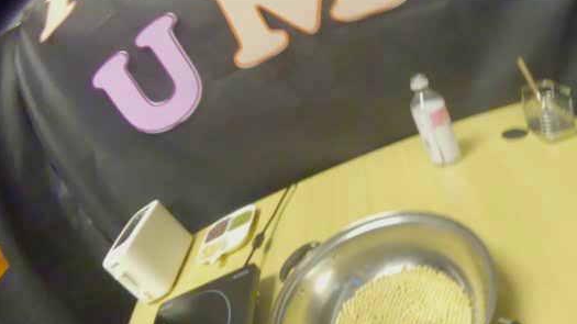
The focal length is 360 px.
Which is more close to camera, pixel x=315, y=276 or the pot located at x=388, y=313?
A) the pot located at x=388, y=313 B) pixel x=315, y=276
A)
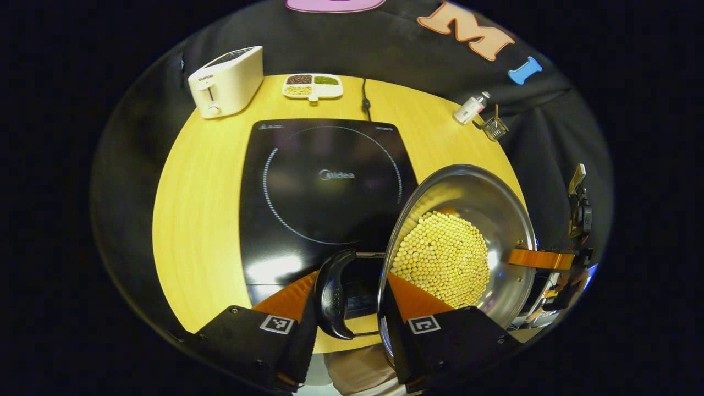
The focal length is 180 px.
Which is more close to camera, the small white bottle located at x=471, y=108 or the shiny steel pot located at x=467, y=242?
A) the shiny steel pot B) the small white bottle
A)
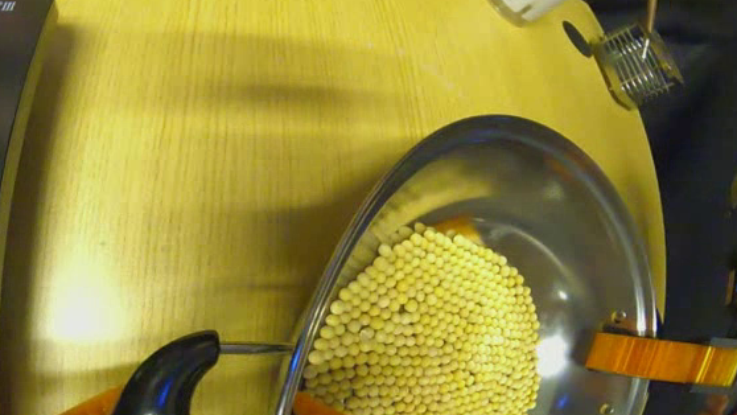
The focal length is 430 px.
Which is more close to camera, pixel x=385, y=42 or the wooden table located at x=205, y=68?
A) the wooden table located at x=205, y=68 B) pixel x=385, y=42
A)
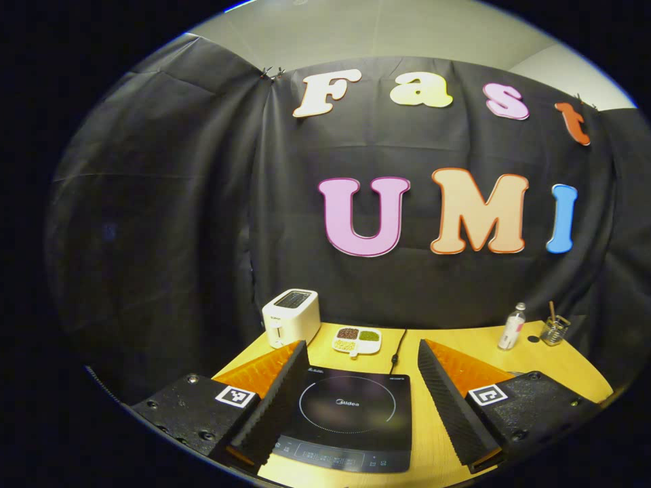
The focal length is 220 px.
Which is more close to camera, pixel x=463, y=260 or pixel x=272, y=288?
A) pixel x=463, y=260 B) pixel x=272, y=288
A)
